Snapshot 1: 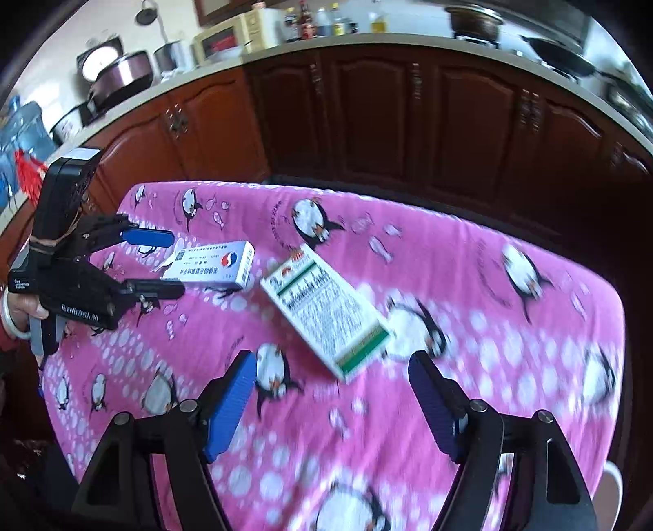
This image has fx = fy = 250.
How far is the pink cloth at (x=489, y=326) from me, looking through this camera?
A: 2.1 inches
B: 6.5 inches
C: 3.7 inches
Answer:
B
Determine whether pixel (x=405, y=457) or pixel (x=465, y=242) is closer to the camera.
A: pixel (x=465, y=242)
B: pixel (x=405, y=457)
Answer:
B
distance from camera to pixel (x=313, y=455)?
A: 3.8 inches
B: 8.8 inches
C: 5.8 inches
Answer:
C
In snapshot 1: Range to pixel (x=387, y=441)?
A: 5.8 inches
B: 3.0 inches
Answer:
A
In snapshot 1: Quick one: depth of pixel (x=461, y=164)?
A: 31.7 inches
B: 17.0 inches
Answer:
A
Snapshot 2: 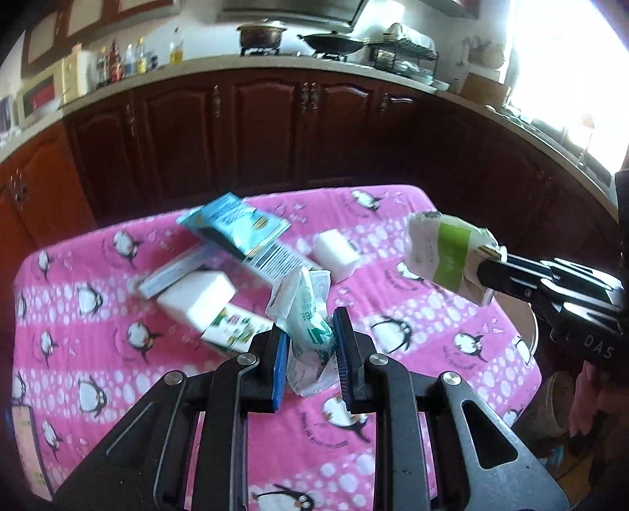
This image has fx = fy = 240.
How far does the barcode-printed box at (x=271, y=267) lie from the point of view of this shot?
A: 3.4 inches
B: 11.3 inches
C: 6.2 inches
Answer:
B
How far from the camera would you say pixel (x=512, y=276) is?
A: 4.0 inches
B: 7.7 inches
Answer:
A
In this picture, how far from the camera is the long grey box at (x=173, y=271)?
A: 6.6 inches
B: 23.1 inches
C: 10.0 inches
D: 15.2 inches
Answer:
C
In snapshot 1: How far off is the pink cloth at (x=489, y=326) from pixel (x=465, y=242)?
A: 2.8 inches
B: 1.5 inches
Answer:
A
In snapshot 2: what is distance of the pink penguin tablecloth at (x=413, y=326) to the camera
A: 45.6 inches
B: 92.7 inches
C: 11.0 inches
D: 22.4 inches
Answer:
C
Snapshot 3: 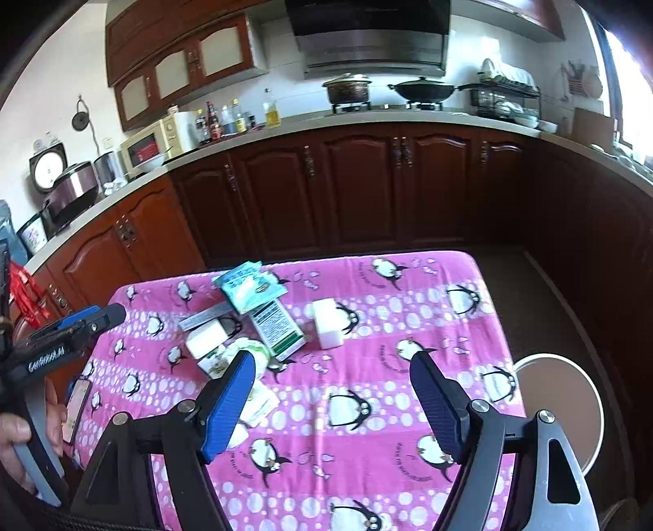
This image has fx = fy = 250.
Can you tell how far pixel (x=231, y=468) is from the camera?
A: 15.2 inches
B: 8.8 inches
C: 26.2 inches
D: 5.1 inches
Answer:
B
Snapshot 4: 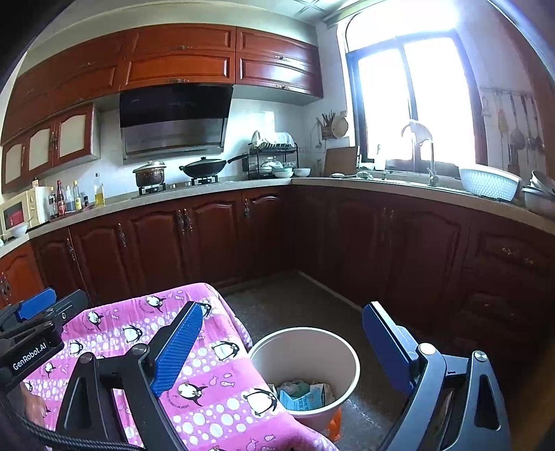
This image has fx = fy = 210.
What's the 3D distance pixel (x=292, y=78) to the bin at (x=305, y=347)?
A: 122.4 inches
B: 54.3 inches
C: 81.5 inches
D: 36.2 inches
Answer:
C
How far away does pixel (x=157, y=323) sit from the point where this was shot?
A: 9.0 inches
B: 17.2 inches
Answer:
B
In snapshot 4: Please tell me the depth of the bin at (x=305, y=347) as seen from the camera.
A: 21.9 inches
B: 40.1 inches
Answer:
A
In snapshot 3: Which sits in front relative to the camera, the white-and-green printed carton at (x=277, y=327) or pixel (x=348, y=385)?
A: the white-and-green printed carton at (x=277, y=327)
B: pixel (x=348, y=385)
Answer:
B
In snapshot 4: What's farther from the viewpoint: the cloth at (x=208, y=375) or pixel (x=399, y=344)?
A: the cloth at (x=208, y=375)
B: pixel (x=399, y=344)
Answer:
A
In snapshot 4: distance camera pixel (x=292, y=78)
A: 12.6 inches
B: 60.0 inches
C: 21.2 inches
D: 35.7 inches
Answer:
B
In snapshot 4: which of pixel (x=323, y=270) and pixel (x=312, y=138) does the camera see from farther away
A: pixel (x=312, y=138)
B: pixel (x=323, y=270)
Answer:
A
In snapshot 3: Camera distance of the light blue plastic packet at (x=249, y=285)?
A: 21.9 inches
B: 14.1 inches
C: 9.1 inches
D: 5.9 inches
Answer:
B
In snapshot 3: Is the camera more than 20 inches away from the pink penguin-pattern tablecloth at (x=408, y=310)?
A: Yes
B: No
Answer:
B
